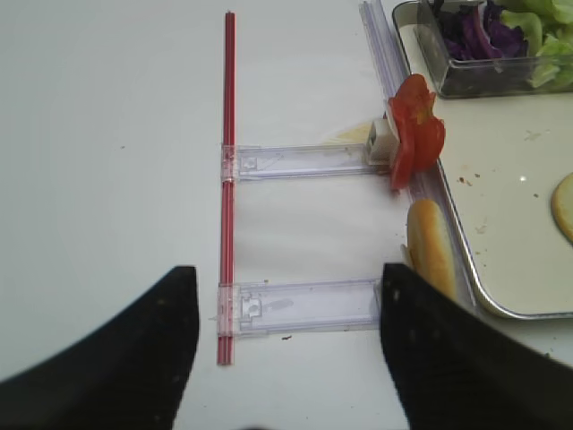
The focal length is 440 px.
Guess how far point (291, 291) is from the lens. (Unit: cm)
33 centimetres
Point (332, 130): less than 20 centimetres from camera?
no
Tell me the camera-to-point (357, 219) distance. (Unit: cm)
37 centimetres
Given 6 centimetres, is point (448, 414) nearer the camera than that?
no
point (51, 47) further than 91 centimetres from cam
no
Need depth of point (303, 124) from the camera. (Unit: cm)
43 centimetres
